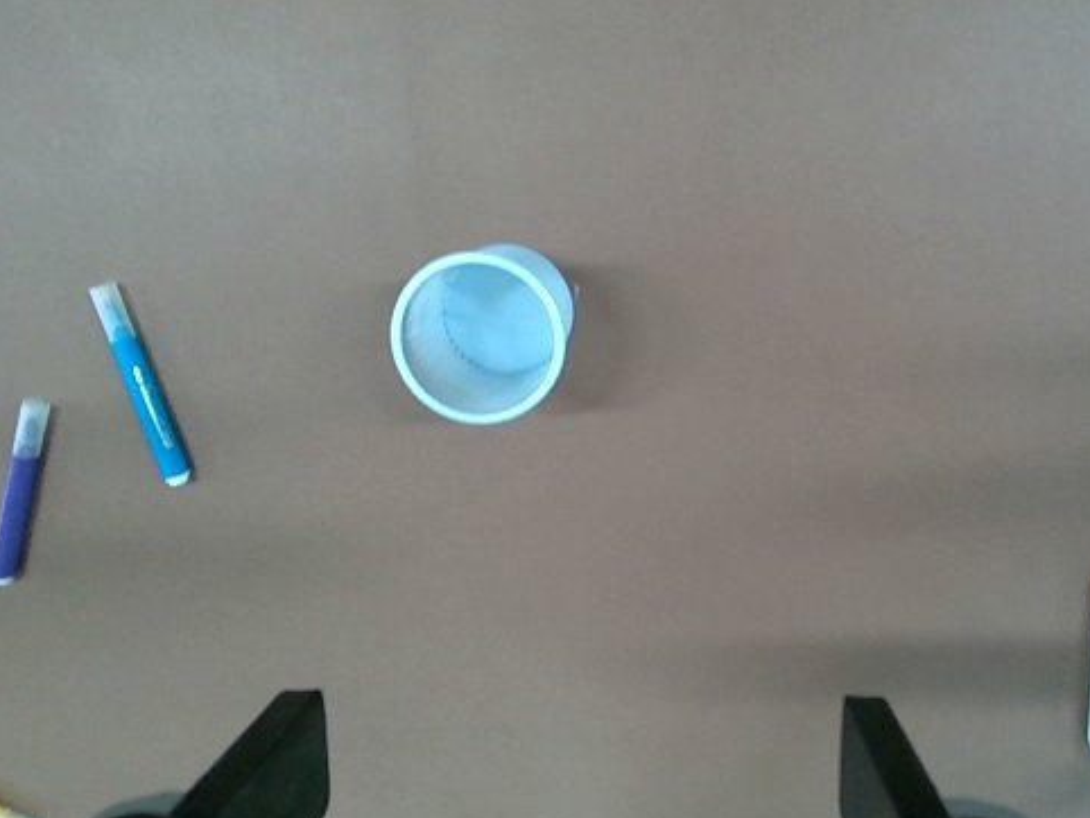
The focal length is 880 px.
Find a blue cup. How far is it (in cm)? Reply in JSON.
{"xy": [408, 337], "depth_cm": 46.5}
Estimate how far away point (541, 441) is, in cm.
56.6
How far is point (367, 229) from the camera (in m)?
0.534
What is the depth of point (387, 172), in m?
0.526
